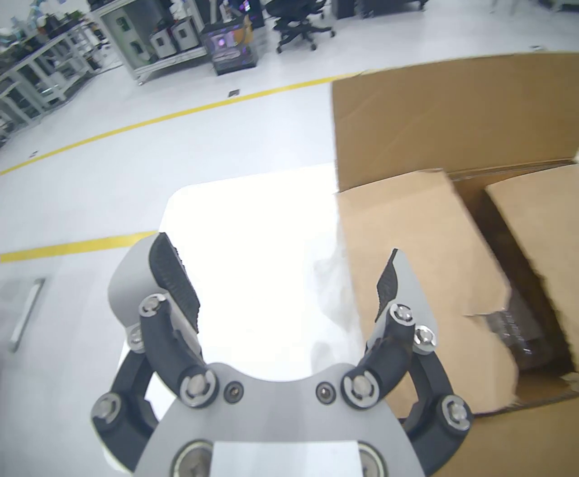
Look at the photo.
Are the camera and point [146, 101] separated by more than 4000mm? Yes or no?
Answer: No
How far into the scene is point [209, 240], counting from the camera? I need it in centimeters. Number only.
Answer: 48.0
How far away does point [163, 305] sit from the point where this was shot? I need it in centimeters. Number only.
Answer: 8.2
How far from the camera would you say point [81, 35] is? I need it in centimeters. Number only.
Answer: 369.1
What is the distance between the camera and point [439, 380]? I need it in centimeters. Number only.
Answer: 7.2
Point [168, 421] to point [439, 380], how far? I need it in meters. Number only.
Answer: 0.089
